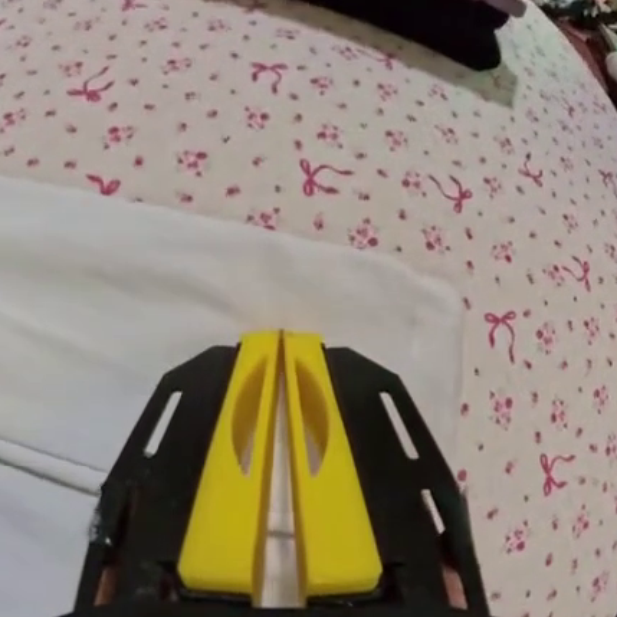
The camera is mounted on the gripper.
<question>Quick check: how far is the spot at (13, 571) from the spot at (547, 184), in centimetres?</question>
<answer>47.0 centimetres</answer>
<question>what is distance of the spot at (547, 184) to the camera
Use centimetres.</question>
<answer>32.8 centimetres</answer>
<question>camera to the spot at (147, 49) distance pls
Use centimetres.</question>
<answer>27.0 centimetres</answer>
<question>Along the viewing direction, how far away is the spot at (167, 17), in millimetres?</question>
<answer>288 millimetres</answer>
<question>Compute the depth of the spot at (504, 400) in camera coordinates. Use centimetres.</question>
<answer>24.1 centimetres</answer>
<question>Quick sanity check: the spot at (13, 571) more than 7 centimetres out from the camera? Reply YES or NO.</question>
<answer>YES</answer>
